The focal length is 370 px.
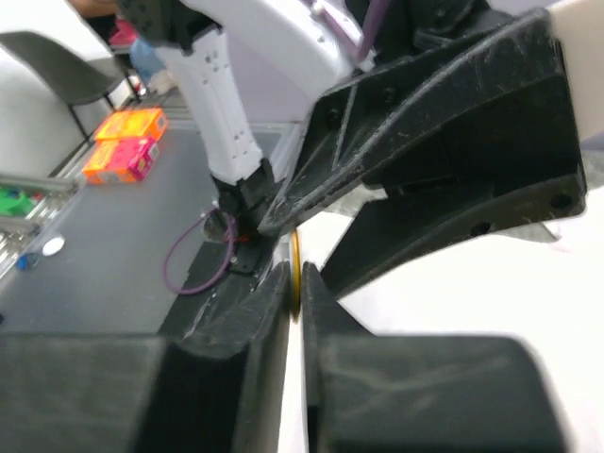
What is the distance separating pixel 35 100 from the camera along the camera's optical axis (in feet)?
6.65

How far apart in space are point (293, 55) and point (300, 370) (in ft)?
1.20

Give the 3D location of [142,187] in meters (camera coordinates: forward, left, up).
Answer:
(0.784, 0.353, 0.079)

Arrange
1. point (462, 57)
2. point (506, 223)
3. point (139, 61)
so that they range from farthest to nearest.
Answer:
point (139, 61) → point (506, 223) → point (462, 57)

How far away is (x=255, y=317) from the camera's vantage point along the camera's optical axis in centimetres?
8.8

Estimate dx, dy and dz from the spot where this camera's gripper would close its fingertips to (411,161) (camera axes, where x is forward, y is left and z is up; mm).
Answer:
(29, -55, 49)

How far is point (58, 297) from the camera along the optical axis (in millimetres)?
631

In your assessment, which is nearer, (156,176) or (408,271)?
(408,271)

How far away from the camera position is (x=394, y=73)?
15.7 centimetres

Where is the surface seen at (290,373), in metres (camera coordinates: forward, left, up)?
(0.474, 0.025, -0.191)

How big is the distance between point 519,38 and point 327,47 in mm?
177

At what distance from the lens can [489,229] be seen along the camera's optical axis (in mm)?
162

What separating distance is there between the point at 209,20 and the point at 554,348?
1.756ft

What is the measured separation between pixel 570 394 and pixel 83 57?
2559mm

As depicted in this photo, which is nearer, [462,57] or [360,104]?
[462,57]

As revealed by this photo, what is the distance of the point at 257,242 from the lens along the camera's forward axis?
0.62 meters

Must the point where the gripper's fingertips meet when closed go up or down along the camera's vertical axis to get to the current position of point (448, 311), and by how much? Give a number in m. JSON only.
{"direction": "down", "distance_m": 0.098}

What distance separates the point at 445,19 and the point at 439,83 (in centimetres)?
10.4

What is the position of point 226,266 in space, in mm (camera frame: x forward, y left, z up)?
(596, 134, -68)

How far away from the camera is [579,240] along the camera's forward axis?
1.723ft

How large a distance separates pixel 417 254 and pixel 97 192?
824 mm

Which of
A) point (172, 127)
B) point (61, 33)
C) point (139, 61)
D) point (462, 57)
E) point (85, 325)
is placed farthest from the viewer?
point (61, 33)

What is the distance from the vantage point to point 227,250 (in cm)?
60.9

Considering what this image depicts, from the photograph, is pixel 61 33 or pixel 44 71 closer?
pixel 44 71

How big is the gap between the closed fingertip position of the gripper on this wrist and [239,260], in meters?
0.47

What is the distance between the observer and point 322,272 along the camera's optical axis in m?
0.17

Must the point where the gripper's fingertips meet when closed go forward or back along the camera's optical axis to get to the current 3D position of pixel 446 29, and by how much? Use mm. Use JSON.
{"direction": "forward", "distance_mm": 62}
